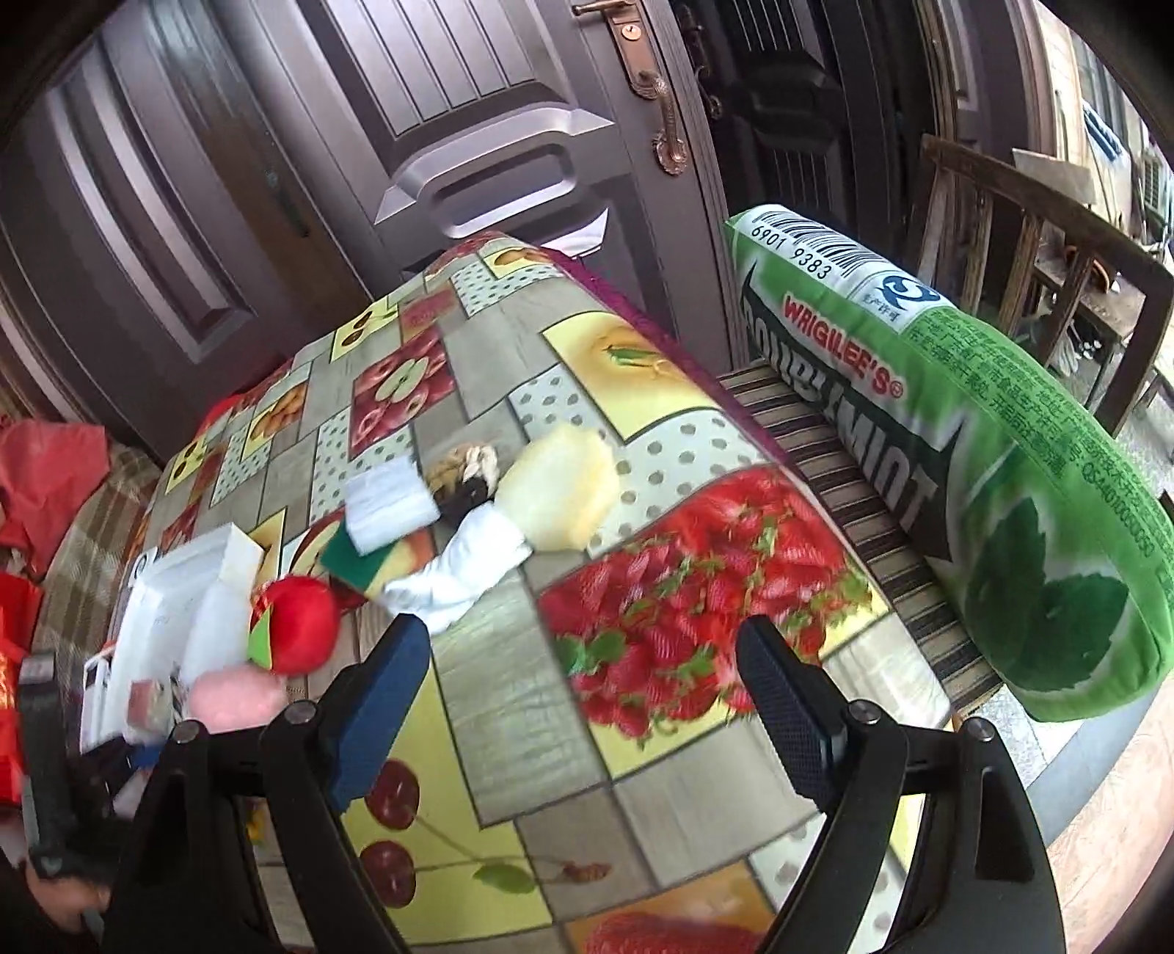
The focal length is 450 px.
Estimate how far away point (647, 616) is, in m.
0.206
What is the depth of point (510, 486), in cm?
24.8
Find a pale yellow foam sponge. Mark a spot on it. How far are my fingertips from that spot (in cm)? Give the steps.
Where the fingertips would meet: pixel (585, 621), depth ≈ 12.9 cm
Pale yellow foam sponge: pixel (560, 488), depth ≈ 23.7 cm
Ahead = object depth - fingertip depth = 23.7 - 12.9 = 10.8 cm
Right of the fingertips ≈ -1.3 cm
Down from the fingertips ≈ -4.1 cm
Total distance = √(ahead² + right² + down²) = √(10.8² + (-1.3)² + (-4.1)²) = 11.6 cm
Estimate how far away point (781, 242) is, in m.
0.412
